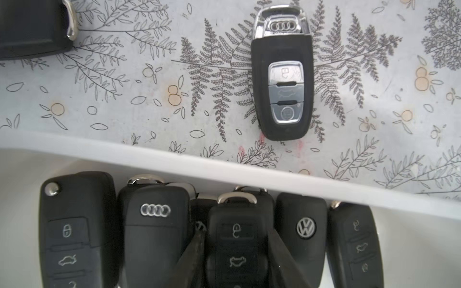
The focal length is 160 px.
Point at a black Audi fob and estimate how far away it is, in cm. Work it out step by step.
Position in the image: (284, 85)
Edge pixels: (252, 74), (313, 71)
Apparent size = √((313 − 252)² + (74 − 71)²) = 61 px
Actual size ≈ 3.8 cm
Distance from the camera = focal length × actual size ÷ apparent size = 160 × 3.8 ÷ 61 = 10.0 cm
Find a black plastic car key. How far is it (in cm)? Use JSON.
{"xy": [236, 239], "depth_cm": 8.0}
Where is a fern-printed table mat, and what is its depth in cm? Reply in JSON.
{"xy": [124, 87], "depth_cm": 11.1}
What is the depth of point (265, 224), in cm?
8.3
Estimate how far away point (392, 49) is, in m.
0.117
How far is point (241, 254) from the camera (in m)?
0.077
